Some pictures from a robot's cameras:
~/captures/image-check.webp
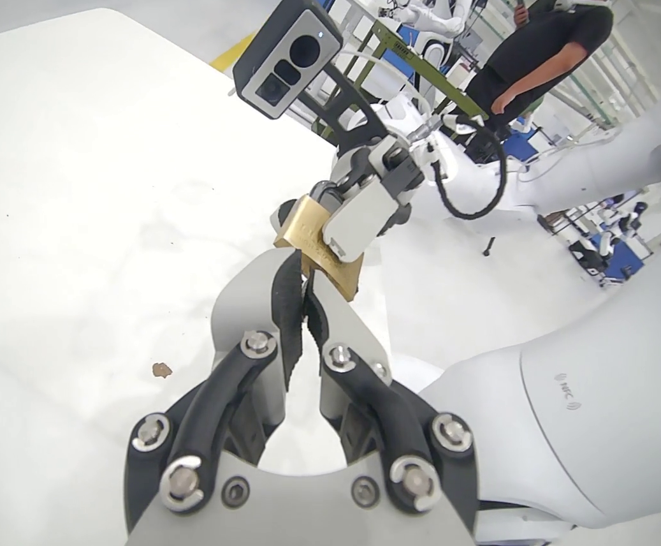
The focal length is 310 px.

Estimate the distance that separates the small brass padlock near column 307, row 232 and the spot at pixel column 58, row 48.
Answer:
about 49.4 cm
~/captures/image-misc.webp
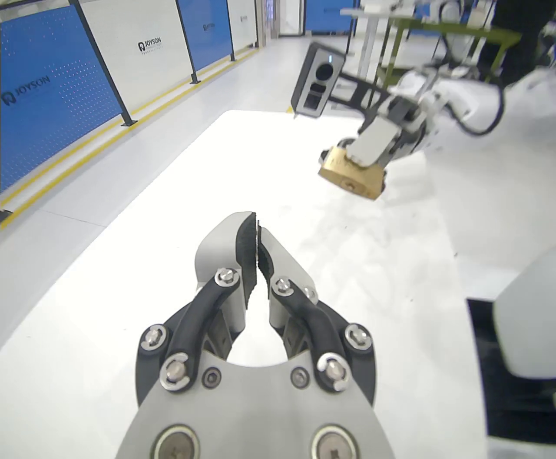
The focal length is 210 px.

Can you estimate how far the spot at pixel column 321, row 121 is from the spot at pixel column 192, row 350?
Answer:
about 68.3 cm
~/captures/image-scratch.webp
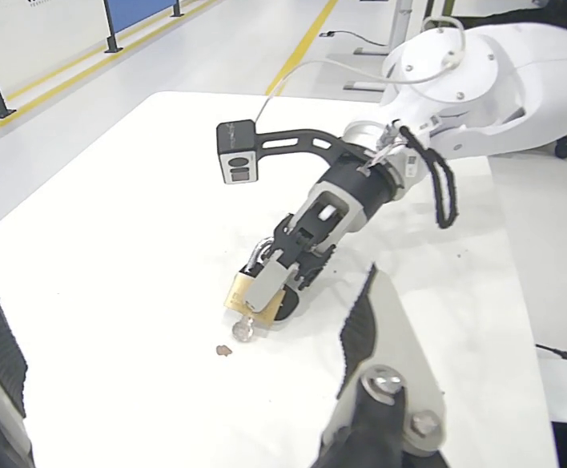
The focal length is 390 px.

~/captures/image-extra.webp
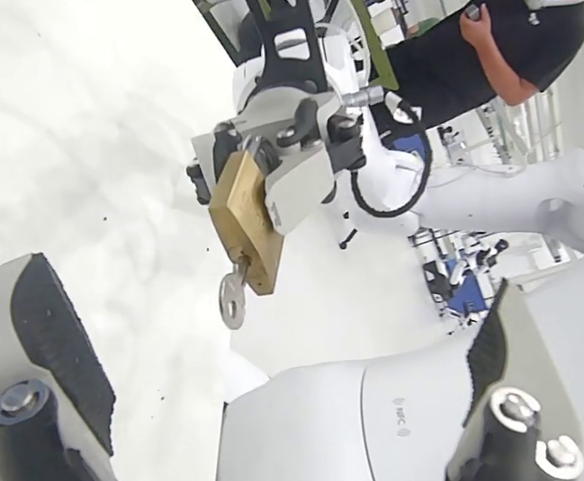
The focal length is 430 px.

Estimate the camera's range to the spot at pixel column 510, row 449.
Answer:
about 7.1 cm
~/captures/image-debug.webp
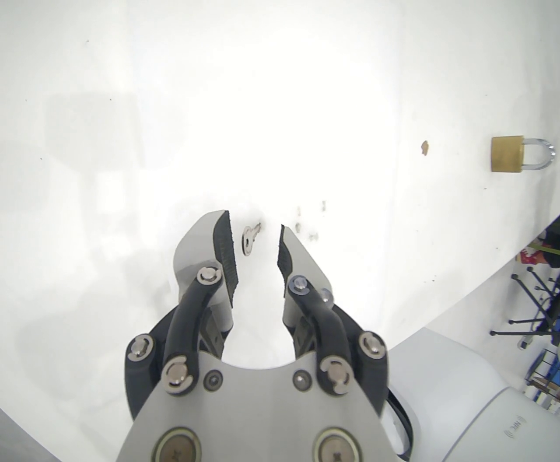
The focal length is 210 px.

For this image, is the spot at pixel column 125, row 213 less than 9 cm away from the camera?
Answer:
no
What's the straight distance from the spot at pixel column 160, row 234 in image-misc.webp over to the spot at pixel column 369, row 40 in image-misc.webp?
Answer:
about 256.2 cm
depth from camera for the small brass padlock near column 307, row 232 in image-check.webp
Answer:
about 13.2 cm
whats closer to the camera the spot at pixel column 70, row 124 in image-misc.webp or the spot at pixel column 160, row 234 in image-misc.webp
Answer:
the spot at pixel column 160, row 234 in image-misc.webp
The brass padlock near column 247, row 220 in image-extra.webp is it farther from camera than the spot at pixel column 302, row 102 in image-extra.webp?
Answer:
no
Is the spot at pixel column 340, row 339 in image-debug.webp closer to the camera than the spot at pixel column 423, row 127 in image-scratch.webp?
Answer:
yes
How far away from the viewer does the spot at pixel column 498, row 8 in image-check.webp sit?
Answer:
about 450.0 cm
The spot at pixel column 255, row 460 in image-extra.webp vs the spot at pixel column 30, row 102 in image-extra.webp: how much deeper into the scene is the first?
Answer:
about 15.0 cm
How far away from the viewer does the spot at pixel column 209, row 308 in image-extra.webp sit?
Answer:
about 40.7 cm
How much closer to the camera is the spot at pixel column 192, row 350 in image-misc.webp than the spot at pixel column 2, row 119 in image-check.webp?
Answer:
18.9 cm
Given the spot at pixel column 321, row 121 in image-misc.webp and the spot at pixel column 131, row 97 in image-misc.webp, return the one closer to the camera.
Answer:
the spot at pixel column 321, row 121 in image-misc.webp
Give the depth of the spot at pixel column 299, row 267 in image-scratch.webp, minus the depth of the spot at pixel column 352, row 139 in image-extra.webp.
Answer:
12.0 cm
